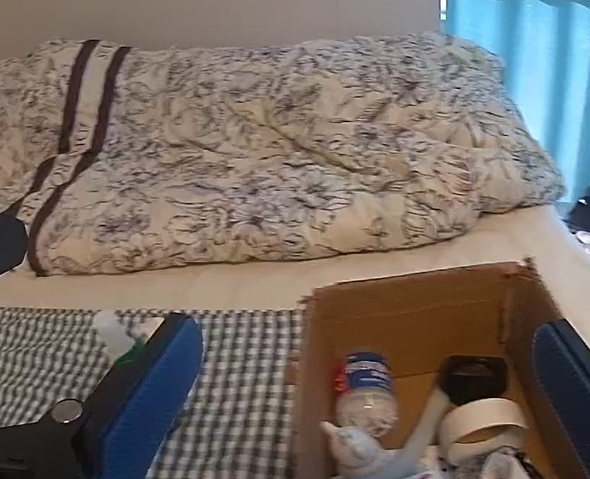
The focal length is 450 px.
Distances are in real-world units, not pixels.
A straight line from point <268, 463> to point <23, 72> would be one hundred eleven centimetres long.
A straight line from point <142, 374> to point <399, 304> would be thirty-seven centimetres long.
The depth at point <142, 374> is ten centimetres.
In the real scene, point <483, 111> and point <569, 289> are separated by thirty-nine centimetres, point to point.
